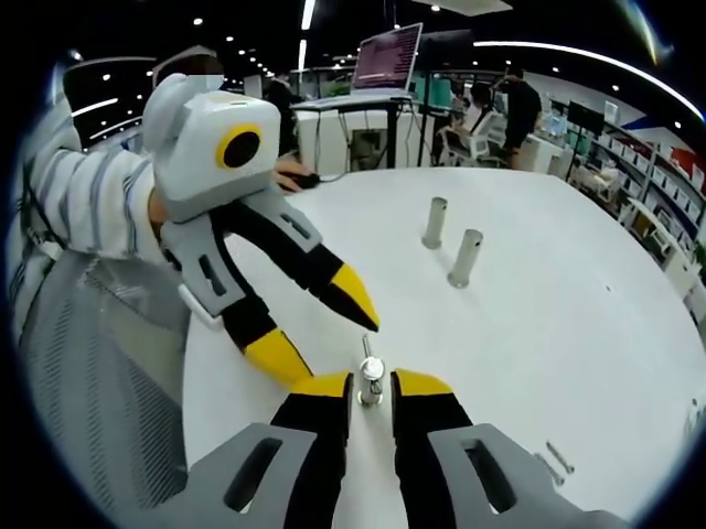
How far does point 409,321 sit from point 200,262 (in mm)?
176

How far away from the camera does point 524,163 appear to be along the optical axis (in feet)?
7.97

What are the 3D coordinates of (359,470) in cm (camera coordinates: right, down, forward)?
(-0.4, 13.6, 11.5)

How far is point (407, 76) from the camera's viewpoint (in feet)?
1.43

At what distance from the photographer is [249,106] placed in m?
0.08

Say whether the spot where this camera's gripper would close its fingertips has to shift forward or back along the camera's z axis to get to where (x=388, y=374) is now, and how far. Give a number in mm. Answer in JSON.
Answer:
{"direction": "forward", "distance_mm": 46}

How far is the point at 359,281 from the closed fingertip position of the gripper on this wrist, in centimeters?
6.1

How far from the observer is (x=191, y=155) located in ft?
0.25

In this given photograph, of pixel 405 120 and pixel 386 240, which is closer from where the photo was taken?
pixel 386 240

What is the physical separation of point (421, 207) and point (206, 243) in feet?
1.10

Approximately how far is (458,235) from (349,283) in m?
0.23

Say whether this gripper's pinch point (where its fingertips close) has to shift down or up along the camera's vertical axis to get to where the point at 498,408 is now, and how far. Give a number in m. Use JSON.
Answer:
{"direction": "down", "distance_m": 0.051}

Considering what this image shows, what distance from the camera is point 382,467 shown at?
116 mm

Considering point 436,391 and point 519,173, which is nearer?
point 436,391

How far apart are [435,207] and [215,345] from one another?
277 millimetres

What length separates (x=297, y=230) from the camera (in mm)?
151

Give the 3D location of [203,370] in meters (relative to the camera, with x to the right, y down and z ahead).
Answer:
(-0.146, 0.093, 0.161)

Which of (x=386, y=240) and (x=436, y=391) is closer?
(x=436, y=391)

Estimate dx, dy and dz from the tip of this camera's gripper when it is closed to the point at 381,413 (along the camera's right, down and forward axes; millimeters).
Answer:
(8, 44, 22)

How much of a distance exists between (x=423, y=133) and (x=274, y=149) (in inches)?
75.47

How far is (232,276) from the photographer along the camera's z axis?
107 mm

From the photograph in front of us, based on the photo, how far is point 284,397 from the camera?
15.4 centimetres

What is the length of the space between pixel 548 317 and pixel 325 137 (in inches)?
74.30

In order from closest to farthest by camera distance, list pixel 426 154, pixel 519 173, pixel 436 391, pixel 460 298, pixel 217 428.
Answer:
1. pixel 436 391
2. pixel 217 428
3. pixel 460 298
4. pixel 519 173
5. pixel 426 154

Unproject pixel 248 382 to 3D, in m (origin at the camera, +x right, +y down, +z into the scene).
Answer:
(-0.096, 0.094, 0.160)

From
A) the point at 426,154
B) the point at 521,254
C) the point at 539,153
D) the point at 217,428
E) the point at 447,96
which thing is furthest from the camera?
the point at 539,153

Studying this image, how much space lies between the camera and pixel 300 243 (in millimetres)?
144
